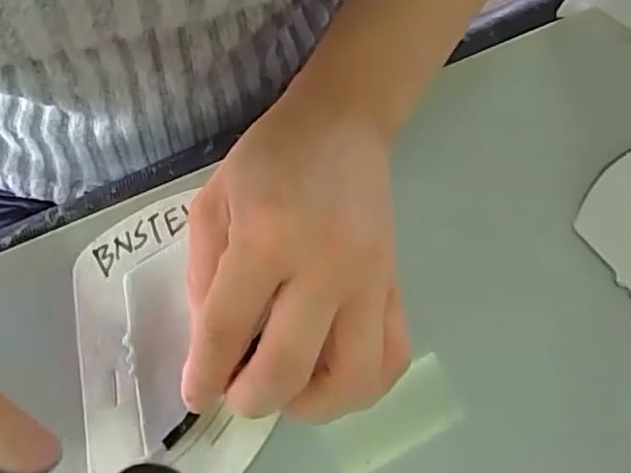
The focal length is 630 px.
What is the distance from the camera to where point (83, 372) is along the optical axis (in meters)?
0.247

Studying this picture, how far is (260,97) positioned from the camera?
0.330 m

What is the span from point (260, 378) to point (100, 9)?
129 millimetres

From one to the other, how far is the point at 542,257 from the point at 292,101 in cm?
12.4

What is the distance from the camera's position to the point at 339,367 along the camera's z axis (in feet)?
0.717

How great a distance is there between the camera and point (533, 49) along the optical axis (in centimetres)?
31.5

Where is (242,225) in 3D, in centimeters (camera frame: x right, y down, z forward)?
(-2.5, -0.4, 20.7)

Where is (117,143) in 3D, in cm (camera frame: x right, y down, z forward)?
(-10.1, -4.7, 30.4)

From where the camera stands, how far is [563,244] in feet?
0.916

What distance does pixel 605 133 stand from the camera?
0.974 feet

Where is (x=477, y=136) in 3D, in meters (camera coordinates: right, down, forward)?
(0.075, -0.049, 0.304)

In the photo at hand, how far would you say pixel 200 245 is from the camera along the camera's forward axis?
241 mm

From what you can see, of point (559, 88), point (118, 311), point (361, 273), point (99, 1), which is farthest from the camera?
point (559, 88)

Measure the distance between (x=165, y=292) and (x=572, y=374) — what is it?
0.533 feet

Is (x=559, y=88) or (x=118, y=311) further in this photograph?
(x=559, y=88)

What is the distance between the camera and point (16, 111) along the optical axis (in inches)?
11.53

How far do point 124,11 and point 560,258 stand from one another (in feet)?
0.662

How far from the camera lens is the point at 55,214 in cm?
28.6

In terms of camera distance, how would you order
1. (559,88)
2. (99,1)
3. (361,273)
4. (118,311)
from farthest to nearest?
(559,88) → (118,311) → (361,273) → (99,1)

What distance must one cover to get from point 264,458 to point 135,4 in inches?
6.70

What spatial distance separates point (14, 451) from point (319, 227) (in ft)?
0.364

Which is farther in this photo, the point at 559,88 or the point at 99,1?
the point at 559,88

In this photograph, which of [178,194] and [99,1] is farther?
[178,194]
